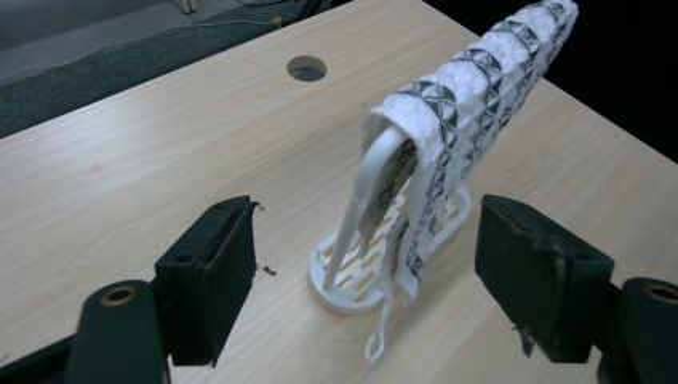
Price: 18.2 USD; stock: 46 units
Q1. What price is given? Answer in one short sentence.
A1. The price given is 18.2 USD.

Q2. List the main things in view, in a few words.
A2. Patterned cloth, white rack, wood-look table, black gripper fingers

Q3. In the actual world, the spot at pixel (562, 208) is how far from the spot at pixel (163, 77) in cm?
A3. That's roughly 45.3 cm.

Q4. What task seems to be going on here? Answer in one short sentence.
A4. The robot seems to be hanging a cloth on a rack or taking it off.

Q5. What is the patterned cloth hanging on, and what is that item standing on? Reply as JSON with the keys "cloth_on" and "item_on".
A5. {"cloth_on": "white rack", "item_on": "wooden table"}

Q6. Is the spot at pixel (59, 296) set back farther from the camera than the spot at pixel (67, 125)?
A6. No

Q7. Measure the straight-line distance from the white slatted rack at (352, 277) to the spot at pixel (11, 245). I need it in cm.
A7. About 27.4 cm apart.

